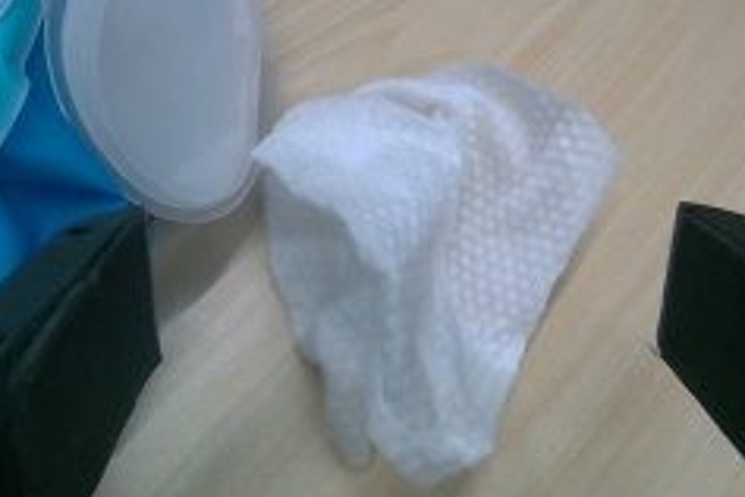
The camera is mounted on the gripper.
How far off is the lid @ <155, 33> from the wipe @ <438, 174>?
7.1 centimetres

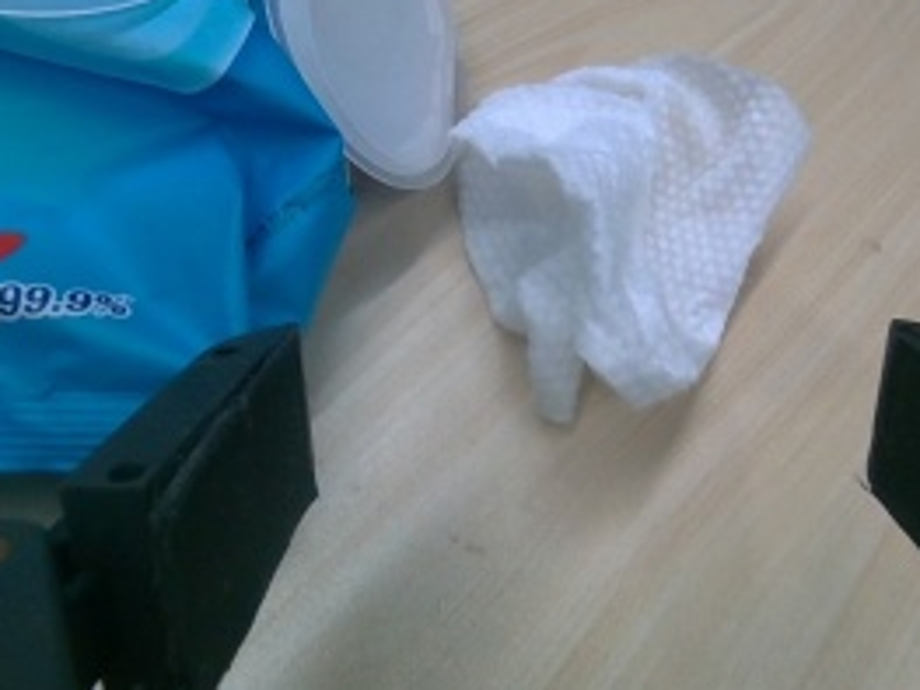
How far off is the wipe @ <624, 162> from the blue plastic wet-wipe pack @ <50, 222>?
11.1 centimetres

